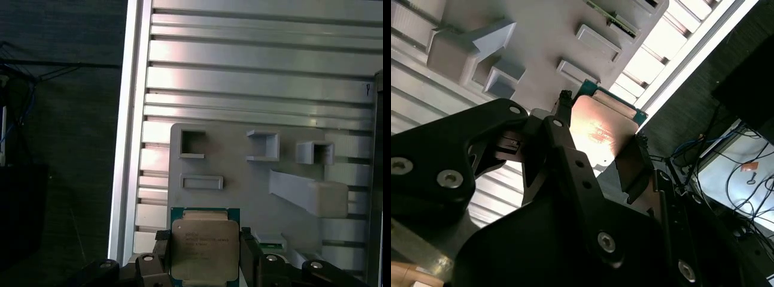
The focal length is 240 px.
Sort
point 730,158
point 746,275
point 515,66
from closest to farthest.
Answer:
point 746,275 → point 515,66 → point 730,158

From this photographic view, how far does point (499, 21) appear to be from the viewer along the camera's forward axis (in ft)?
0.835

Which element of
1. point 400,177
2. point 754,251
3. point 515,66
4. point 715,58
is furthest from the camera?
point 754,251

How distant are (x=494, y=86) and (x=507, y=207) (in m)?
0.257

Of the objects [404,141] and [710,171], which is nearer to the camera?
[404,141]

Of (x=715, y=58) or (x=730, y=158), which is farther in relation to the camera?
(x=730, y=158)

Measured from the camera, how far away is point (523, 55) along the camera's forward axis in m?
0.299

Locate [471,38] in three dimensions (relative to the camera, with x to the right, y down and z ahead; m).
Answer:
(-0.083, -0.079, 0.178)

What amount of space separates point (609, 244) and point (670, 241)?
2.4cm

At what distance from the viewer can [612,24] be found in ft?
0.845

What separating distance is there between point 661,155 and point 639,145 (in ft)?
4.562

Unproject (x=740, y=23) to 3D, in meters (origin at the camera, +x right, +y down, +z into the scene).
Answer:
(0.709, -0.529, 1.044)

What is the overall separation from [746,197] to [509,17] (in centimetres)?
167.7

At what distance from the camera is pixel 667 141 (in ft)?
4.597

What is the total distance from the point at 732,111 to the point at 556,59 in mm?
1036

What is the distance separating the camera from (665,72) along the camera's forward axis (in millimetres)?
318

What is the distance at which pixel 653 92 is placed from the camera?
33.3 cm

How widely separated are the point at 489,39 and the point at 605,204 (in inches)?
8.04

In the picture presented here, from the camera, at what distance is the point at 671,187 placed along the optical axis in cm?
10.9

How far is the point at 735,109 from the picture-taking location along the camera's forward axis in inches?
41.24

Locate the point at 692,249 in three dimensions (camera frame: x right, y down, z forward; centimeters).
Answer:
(3.5, 3.4, 7.5)

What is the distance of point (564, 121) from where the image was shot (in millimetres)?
113

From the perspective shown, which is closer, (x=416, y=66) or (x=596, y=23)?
(x=596, y=23)
